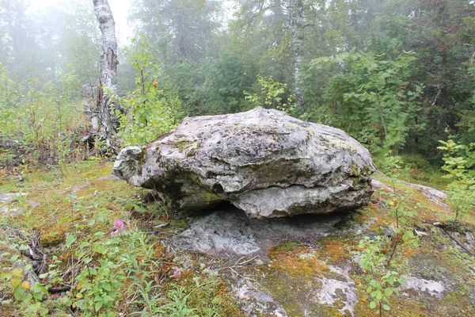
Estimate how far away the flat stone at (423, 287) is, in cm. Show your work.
Opposite edges: (403, 281), (445, 290)
True size ≈ 33.6 cm
Apparent size = √((445 - 403)² + (290 - 281)²) = 43 px
Focal length ≈ 250 px
Distance from the camera = focal length × true size / apparent size = 250 × 33.6 / 43 = 195.3 cm
